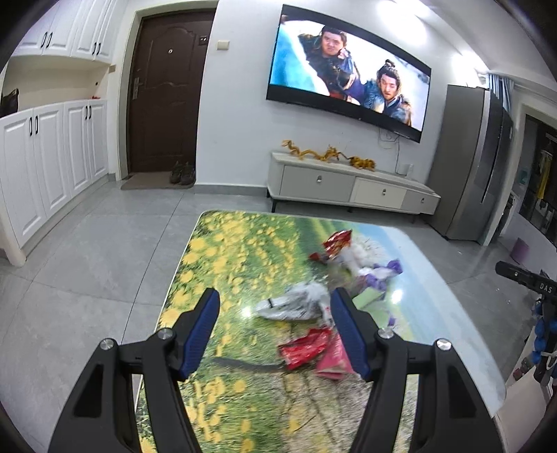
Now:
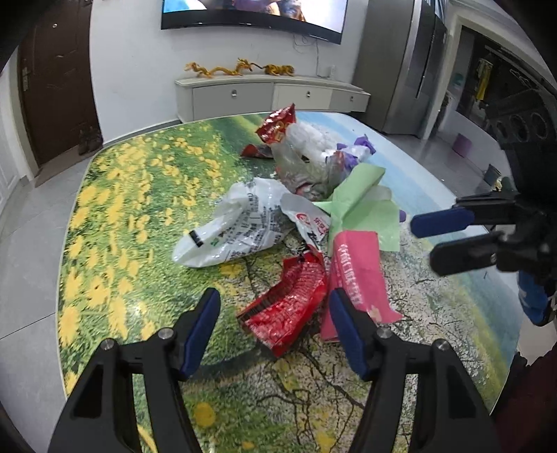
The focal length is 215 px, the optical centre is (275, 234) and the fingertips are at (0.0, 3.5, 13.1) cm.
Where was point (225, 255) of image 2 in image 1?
[282, 316]
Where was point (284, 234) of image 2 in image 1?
[316, 315]
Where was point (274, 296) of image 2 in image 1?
[300, 343]
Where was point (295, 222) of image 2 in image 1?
[323, 311]
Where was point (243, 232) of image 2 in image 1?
[295, 308]
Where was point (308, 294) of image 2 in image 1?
[316, 347]
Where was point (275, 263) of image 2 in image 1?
[307, 329]
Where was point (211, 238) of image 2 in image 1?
[278, 306]
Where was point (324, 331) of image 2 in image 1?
[317, 368]
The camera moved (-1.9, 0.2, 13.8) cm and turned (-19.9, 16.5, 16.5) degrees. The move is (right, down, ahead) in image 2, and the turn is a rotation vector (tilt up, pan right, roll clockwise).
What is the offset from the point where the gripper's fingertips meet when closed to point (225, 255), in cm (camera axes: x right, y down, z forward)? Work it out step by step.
Same point in image 1: (282, 316)
Lens distortion: too large to triangulate
Depth by eye ≈ 14.4 cm
Right of the camera = (x − centre x) × depth / focal length = (225 − 275) × 14.4 / 215 = -3.3 cm
Down from the camera = (y − centre y) × depth / focal length = (255 − 234) × 14.4 / 215 = 1.4 cm
From the fingertips = (right, down, depth) − fingertips = (-3.3, 1.4, 14.4) − (0.0, 3.5, 13.1) = (-3.3, -2.1, 1.3) cm
Is that point where the fingertips would close? no
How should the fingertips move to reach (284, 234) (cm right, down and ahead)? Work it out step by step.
Same point in image 1: (316, 315)
Lens distortion: too large to triangulate
Depth by eye ≈ 15.2 cm
Right of the camera = (x − centre x) × depth / focal length = (284 − 275) × 15.2 / 215 = 0.6 cm
Down from the camera = (y − centre y) × depth / focal length = (234 − 234) × 15.2 / 215 = 0.0 cm
From the fingertips = (right, down, depth) − fingertips = (0.6, 0.0, 15.2) − (0.0, 3.5, 13.1) = (0.6, -3.5, 2.1) cm
Is that point where the fingertips would close? no
